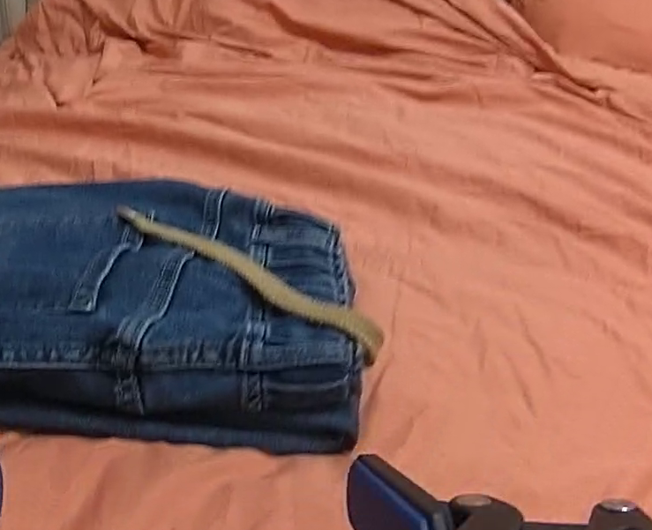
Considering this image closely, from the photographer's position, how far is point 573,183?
27.20 inches

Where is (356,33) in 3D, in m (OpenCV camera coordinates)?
(0.066, -0.397, 1.092)

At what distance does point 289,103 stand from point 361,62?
0.901 feet

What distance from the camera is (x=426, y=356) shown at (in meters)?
0.398

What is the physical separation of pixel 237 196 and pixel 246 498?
232 mm

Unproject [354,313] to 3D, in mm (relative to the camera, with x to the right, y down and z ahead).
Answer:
(15, 25, 348)

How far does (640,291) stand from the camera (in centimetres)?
50.2

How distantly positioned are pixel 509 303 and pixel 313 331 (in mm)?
191

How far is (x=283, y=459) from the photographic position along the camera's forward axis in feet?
1.003

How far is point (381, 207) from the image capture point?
1.915 feet

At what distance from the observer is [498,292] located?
0.475 meters

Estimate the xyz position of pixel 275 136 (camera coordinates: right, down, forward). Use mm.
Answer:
(-53, -142, 714)

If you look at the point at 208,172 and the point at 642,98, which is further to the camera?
the point at 642,98

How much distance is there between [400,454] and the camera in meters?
0.318

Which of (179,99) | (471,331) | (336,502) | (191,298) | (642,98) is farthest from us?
(642,98)

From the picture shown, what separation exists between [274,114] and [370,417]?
20.38 inches

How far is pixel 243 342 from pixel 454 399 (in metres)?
0.129

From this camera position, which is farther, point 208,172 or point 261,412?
point 208,172

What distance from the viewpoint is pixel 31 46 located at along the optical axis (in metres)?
1.157

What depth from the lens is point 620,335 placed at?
441 mm

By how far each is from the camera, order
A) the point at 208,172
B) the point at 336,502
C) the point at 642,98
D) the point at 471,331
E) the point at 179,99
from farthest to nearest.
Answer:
the point at 642,98
the point at 179,99
the point at 208,172
the point at 471,331
the point at 336,502

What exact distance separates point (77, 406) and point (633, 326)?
1.272 ft
